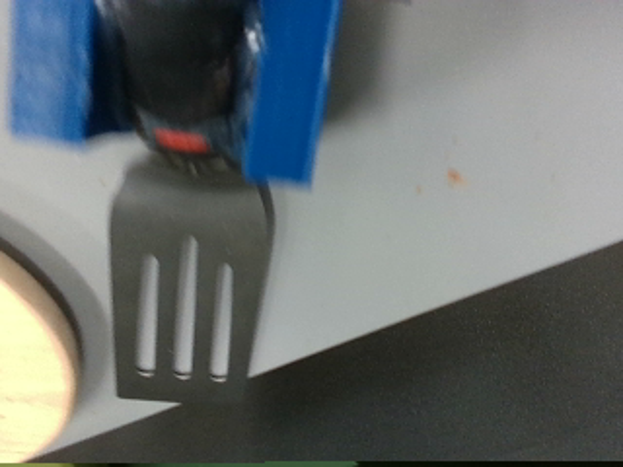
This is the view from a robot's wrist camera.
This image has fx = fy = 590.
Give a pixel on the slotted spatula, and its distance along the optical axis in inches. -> (189, 292), 7.0 inches
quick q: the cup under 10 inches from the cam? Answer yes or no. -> I can't spot any cup.
